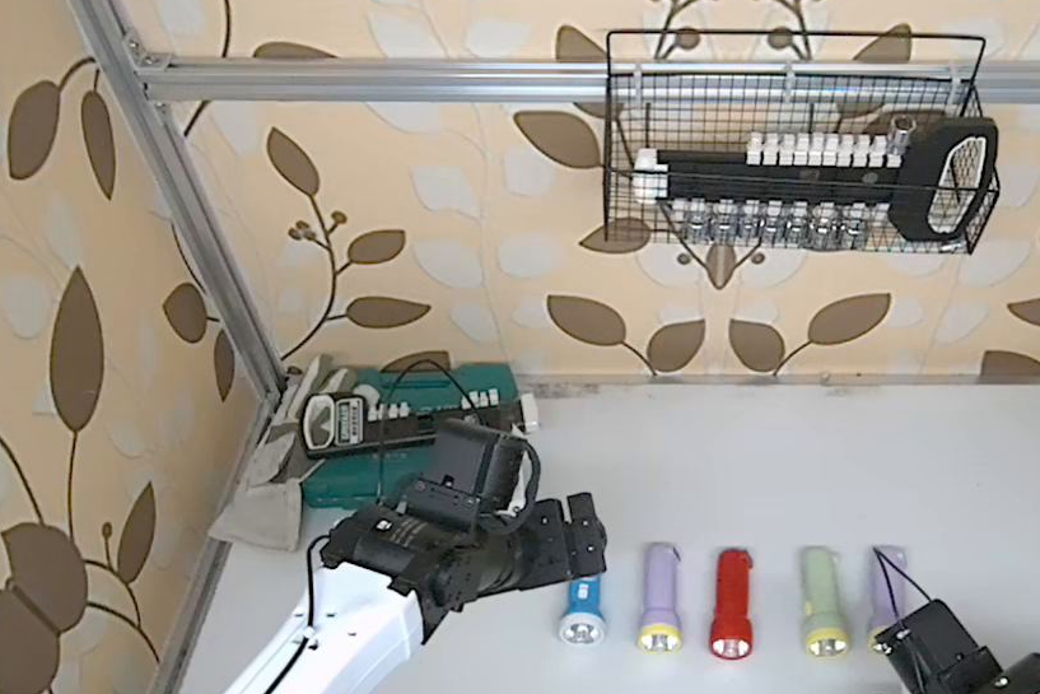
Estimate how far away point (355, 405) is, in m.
1.110
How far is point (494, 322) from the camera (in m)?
1.197
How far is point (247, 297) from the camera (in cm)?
116.4
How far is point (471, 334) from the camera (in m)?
1.215
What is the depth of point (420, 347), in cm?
122.9
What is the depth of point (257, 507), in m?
1.107
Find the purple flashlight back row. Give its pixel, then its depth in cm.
(658, 633), 96.4 cm
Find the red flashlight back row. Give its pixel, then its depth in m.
(731, 637), 0.964 m
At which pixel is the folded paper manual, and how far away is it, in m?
(267, 513), 1.093 m
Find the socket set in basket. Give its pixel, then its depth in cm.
(934, 178), 84.8 cm
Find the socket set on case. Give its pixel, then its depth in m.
(326, 424), 1.099 m
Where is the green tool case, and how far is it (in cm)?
(341, 480), 106.8 cm
